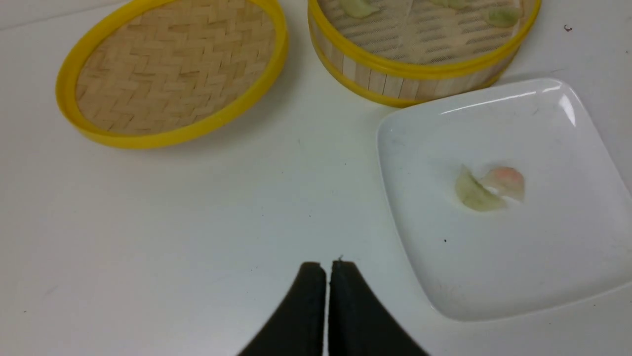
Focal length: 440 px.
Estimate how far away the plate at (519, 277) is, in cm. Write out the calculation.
Physical span ≈ 23.6 cm
Edge pixels: (482, 90), (537, 310)
Span in the image = √((537 − 482)² + (310 − 90)²) = 227 px
Distance = focal length × physical span / span in the image = 440 × 23.6 / 227 = 45.7 cm
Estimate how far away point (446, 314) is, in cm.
41.6
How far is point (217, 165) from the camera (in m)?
0.489
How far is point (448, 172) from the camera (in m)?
0.475
